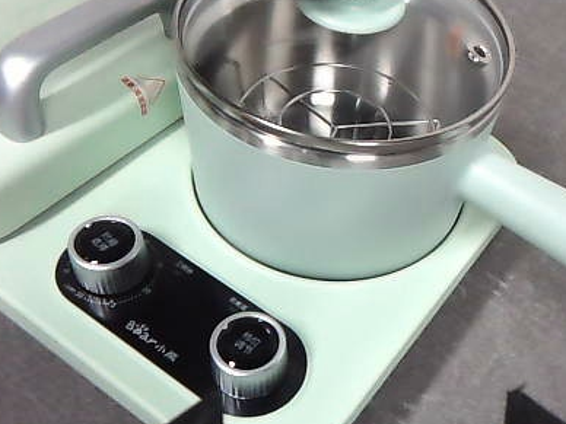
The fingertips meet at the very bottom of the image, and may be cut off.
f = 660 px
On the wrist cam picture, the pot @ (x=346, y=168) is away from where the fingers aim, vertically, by 8 millimetres up.
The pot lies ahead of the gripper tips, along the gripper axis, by 162 millimetres.
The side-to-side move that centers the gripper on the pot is 8 millimetres left.
